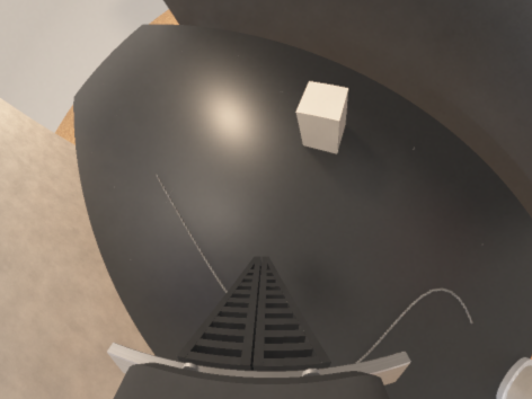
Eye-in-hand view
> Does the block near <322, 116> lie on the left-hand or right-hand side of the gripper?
I'm going with right.
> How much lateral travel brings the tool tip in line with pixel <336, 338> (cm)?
It's 8.2 centimetres to the right.
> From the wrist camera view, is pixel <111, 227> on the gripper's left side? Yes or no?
yes
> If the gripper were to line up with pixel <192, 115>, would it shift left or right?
Easy: left.
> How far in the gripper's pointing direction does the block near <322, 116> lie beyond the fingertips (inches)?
4.2 inches forward.
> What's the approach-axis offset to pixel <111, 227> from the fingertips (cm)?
I'd say 19.5 centimetres.
